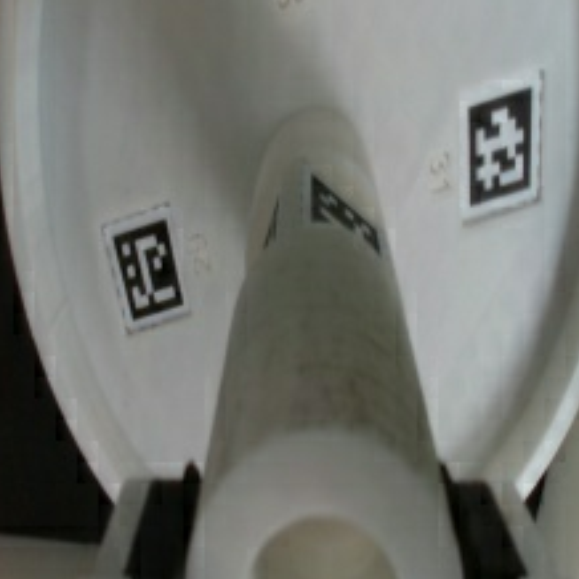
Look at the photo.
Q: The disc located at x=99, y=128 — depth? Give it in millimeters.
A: approximately 143 millimeters
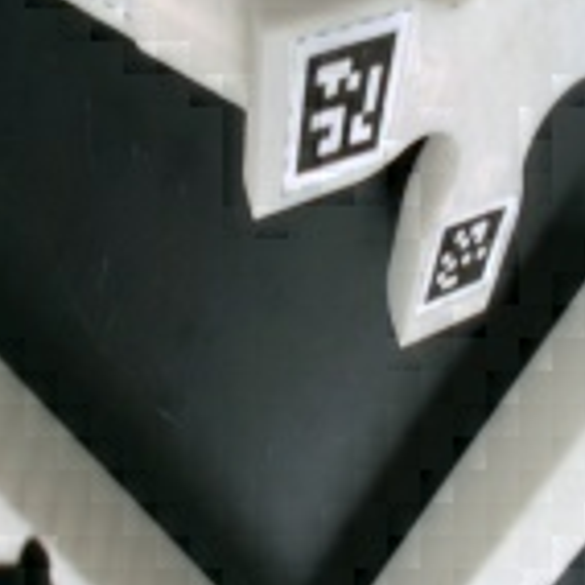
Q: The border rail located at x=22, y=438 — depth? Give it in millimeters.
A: approximately 219 millimeters
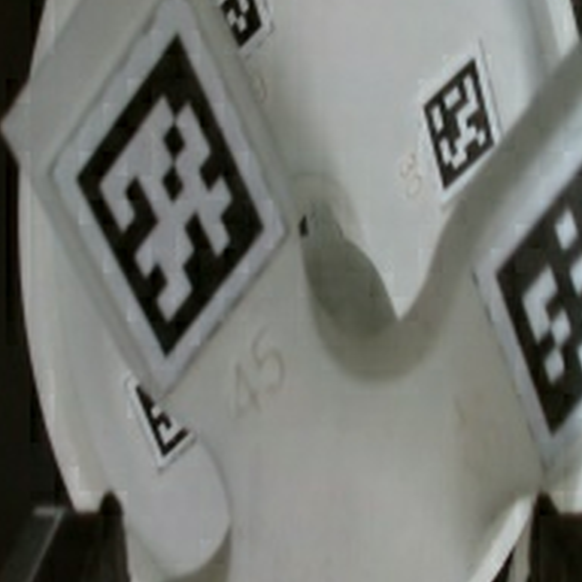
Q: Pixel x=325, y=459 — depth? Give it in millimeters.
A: approximately 79 millimeters
